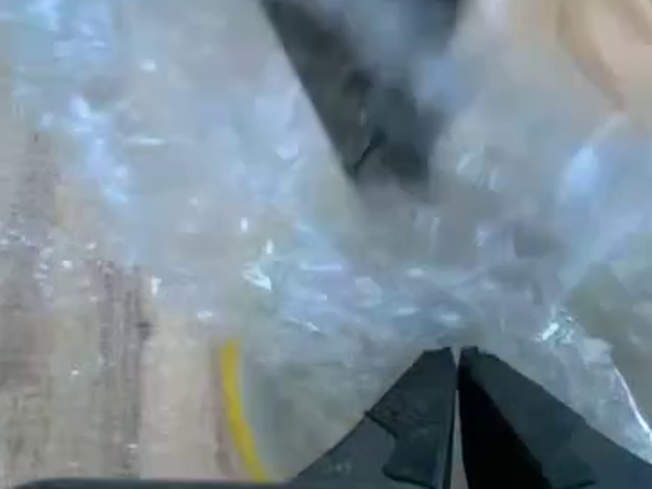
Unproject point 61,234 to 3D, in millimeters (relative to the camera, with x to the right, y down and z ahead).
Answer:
(-110, -4, 262)

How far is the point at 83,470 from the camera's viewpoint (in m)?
0.205

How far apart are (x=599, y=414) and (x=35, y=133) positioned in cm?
27.8

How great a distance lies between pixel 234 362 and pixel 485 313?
9.6 cm

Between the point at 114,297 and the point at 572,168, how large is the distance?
0.198 metres

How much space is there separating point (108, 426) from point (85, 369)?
0.084ft

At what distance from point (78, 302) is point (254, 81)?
0.130 meters

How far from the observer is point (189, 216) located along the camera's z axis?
0.848 feet

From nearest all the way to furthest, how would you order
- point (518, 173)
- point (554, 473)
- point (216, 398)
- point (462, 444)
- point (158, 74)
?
point (554, 473) < point (462, 444) < point (216, 398) < point (518, 173) < point (158, 74)

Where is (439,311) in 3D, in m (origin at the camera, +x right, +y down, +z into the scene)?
(0.043, 0.026, 0.217)

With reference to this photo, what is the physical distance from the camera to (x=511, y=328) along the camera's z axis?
20.9 centimetres

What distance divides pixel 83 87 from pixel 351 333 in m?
0.192

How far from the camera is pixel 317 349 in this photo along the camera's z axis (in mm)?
218

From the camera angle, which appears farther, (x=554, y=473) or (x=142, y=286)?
(x=142, y=286)

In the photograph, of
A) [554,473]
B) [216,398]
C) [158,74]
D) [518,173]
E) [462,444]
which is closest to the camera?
[554,473]

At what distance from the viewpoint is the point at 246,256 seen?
244 mm

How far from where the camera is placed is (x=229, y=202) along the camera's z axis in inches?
10.20

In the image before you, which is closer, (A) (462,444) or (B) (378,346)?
(A) (462,444)

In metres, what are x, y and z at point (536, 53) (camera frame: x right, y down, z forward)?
(0.107, -0.098, 0.289)

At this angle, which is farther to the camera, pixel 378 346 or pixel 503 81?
pixel 503 81

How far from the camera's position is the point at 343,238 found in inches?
9.42

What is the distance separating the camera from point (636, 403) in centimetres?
18.9

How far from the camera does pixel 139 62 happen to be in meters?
0.313
